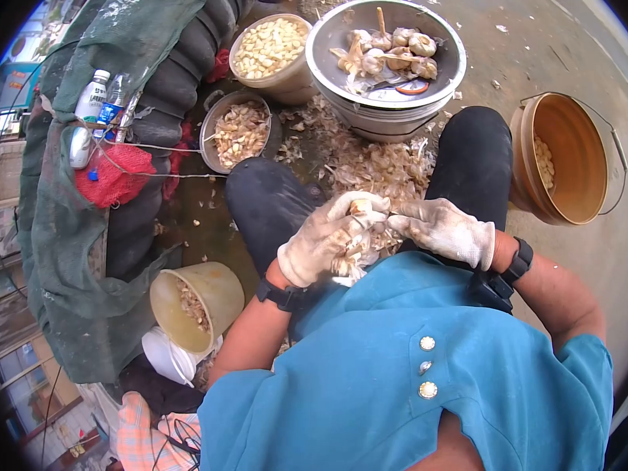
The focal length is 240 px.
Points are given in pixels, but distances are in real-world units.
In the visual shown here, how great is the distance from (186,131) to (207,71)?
0.299 meters

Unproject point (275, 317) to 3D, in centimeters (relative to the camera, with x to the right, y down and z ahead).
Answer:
(-5.2, 10.8, 30.4)

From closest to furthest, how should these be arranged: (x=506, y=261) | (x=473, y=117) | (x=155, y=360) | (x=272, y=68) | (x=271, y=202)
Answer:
1. (x=506, y=261)
2. (x=473, y=117)
3. (x=271, y=202)
4. (x=272, y=68)
5. (x=155, y=360)

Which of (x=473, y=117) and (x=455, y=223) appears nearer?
(x=455, y=223)

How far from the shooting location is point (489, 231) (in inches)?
8.64

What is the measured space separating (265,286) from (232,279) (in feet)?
2.149

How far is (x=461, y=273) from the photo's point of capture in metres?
0.291

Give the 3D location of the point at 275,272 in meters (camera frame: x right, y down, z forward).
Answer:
(-0.050, 0.048, 0.305)

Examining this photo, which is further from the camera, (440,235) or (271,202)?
(271,202)

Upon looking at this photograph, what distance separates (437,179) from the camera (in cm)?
35.5

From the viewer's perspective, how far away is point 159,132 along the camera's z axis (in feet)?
1.724

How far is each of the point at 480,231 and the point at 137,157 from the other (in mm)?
587

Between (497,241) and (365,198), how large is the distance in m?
0.170

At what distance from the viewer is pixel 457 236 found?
231 millimetres

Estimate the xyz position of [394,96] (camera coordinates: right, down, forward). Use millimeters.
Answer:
(167, -299, 433)

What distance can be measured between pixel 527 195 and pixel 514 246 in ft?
1.007

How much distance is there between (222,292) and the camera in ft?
2.632

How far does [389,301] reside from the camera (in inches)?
11.01

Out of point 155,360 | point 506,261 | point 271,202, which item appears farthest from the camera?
point 155,360

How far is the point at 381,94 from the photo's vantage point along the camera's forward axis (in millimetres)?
441

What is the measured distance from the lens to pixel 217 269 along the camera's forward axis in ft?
2.967

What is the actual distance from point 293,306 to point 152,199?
2.504 ft

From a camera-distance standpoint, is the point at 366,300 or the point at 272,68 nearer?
the point at 366,300
